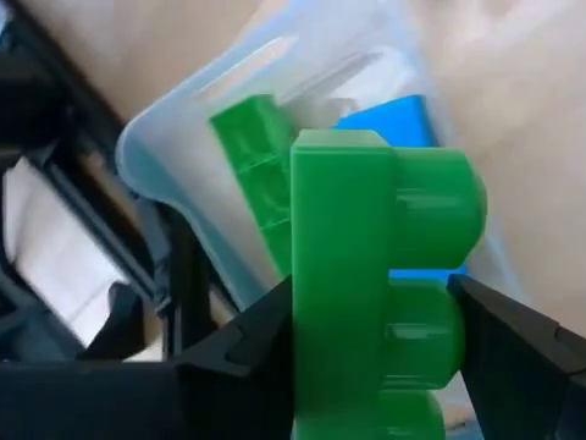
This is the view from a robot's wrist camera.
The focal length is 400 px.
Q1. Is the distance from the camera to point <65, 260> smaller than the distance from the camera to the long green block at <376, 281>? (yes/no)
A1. no

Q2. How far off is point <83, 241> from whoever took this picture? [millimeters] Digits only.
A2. 335

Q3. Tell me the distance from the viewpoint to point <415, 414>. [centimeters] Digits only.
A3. 8.8

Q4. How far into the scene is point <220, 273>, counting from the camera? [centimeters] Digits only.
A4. 27.5

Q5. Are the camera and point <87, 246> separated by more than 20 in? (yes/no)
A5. no

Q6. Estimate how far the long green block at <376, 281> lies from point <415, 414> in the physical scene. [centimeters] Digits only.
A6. 3.7

